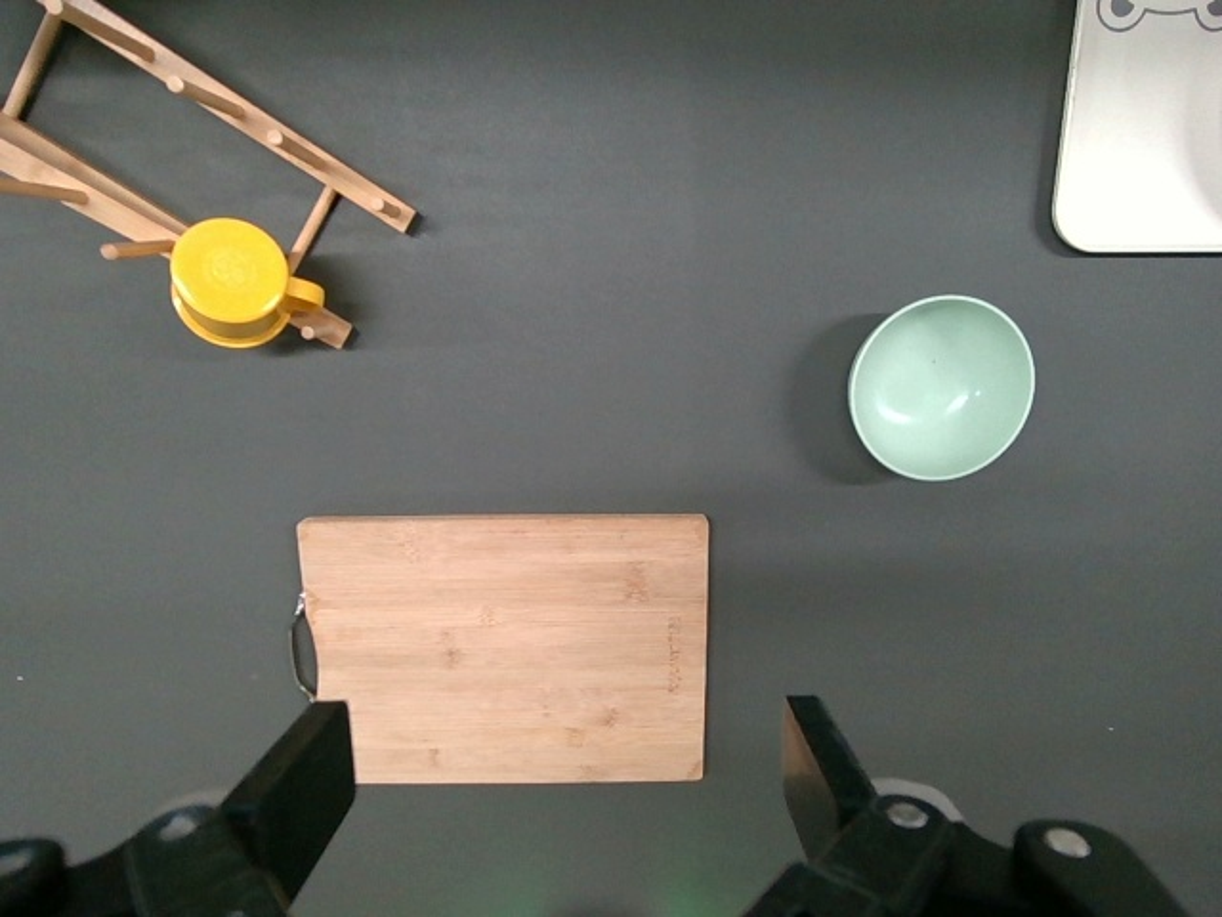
Across, is the wooden cutting board at (493,648) bigger than 60 centimetres? True or false?
false
